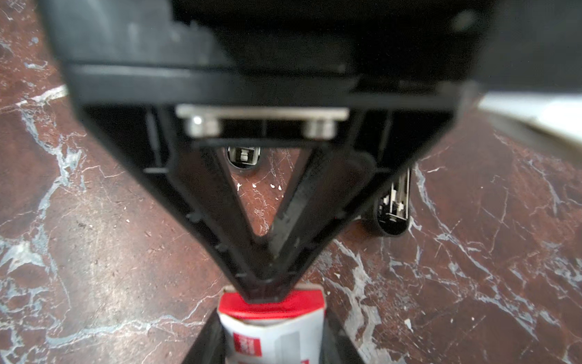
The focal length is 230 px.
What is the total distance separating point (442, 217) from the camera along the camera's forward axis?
0.706 ft

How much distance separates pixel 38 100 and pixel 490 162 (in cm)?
40.0

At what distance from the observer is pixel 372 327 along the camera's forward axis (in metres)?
0.17

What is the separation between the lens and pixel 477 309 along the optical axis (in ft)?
0.65

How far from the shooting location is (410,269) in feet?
0.64

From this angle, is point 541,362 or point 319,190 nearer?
point 319,190

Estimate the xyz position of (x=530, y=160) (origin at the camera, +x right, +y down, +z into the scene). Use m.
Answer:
(0.238, -0.020, 0.258)

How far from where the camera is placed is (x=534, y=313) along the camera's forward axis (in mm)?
208

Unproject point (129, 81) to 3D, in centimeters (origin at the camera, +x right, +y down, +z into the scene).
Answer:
(-2.3, -1.3, 3.1)

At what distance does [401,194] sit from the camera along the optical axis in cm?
18.0

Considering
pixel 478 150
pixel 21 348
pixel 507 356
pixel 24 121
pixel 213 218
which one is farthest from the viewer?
pixel 478 150

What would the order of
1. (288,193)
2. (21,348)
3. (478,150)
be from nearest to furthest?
1. (288,193)
2. (21,348)
3. (478,150)

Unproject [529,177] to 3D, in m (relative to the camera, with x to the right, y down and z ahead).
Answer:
(0.231, -0.004, 0.251)

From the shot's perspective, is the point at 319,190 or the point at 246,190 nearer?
the point at 319,190

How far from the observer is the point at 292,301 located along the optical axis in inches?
3.29

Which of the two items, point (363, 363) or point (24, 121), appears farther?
point (24, 121)

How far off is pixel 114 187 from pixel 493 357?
0.31 meters

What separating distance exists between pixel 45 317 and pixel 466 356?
29.0 centimetres

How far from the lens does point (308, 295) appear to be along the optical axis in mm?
86

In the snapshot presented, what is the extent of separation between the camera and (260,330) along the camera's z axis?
0.258 feet

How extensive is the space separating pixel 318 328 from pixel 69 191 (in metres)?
0.19

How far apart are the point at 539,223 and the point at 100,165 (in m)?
0.38
